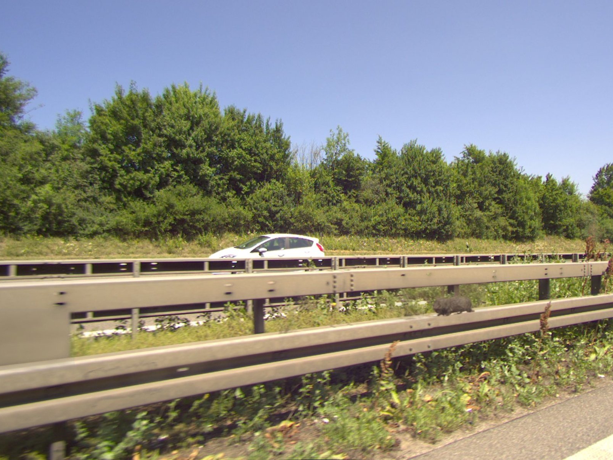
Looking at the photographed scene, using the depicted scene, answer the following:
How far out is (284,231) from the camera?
28.8 m

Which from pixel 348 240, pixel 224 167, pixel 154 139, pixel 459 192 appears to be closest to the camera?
pixel 348 240

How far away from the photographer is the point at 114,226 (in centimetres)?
2396

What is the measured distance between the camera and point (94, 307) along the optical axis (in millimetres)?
2354

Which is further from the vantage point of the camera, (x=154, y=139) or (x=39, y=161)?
(x=154, y=139)

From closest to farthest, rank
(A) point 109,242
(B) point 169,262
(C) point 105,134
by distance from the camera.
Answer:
(B) point 169,262
(A) point 109,242
(C) point 105,134

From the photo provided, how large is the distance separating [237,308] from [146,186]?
79.5 feet

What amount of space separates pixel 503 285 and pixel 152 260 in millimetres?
4963

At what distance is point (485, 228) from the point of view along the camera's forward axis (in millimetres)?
39478

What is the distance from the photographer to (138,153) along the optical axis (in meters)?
24.8

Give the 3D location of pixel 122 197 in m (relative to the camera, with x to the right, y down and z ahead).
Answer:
(-11.54, -1.95, 24.36)

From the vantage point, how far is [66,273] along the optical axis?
4230mm

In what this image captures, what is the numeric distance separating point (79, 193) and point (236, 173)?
9.78 meters

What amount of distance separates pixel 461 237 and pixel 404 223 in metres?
7.34

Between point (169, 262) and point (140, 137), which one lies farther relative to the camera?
point (140, 137)

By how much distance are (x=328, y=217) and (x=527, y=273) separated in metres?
26.4

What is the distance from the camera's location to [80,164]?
2354 centimetres

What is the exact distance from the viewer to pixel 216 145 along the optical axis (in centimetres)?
2734

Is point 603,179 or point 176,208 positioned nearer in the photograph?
point 176,208

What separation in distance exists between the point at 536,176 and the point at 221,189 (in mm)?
42101

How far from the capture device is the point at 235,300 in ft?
9.36

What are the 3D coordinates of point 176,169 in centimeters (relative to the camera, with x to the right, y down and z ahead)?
(-867, -393, 2588)

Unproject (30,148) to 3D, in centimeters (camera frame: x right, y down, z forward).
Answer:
(-1561, -442, 2232)
